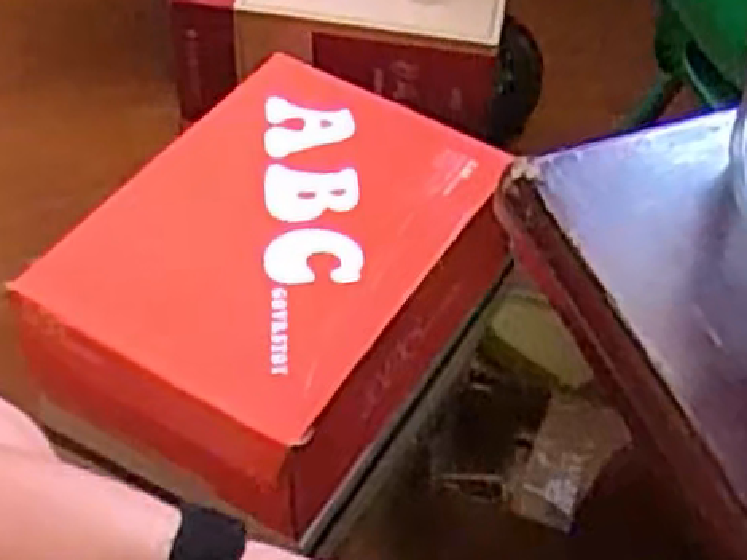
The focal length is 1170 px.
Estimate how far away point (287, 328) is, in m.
0.779
